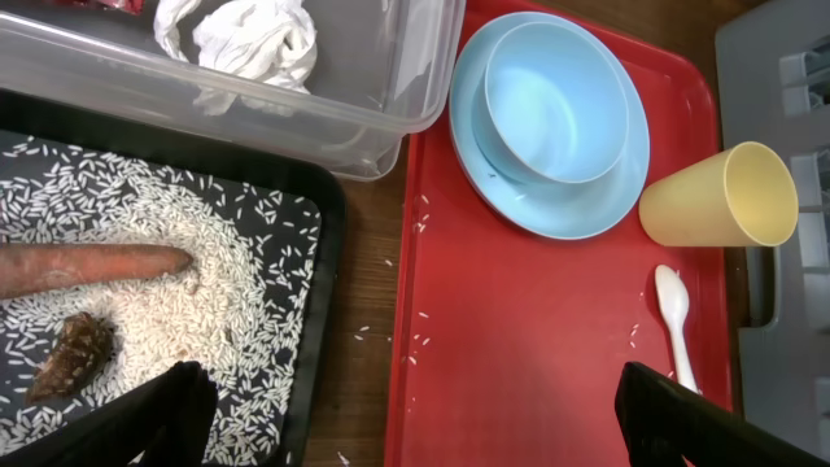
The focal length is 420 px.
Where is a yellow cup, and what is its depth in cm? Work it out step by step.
Pixel: (721, 205)
Edge pixels: (719, 153), (719, 245)
Size in pixels = 245 - 153 = 92 px
True size ≈ 6.8 cm
Distance from the camera = focal length × true size / size in pixels = 420 × 6.8 / 92 = 31.0 cm
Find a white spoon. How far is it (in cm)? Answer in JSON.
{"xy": [672, 293], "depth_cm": 35.5}
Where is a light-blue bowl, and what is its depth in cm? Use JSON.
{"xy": [551, 104], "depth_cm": 34.8}
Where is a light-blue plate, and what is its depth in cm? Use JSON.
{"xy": [563, 212], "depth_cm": 33.5}
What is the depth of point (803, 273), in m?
0.35
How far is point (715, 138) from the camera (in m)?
0.40
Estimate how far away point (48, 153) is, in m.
0.23
